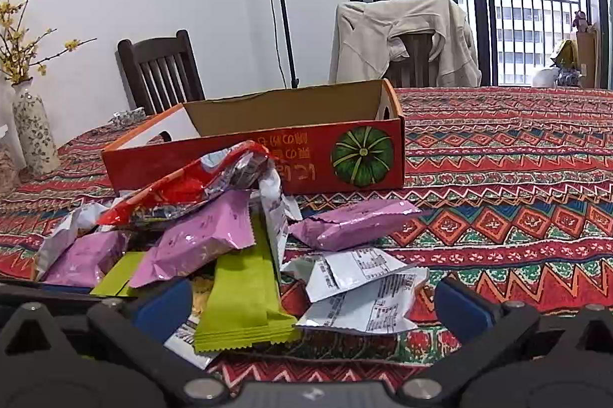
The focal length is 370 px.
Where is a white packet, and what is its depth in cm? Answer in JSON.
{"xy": [376, 308], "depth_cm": 19.8}
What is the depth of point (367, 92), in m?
0.529
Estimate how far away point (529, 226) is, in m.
0.265
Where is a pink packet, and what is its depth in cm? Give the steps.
Position in the image: (359, 223)
Endpoints: (300, 240), (416, 207)
Apparent size = √((416 - 300)² + (240 - 207)²) = 121 px
Real size ≈ 8.0 cm
Distance = focal length × real size / apparent size = 370 × 8.0 / 121 = 24.5 cm
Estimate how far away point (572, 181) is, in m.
0.314
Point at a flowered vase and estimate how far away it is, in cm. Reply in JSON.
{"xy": [40, 153], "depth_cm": 57.3}
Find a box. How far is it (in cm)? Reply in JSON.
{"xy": [328, 137], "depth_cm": 33.4}
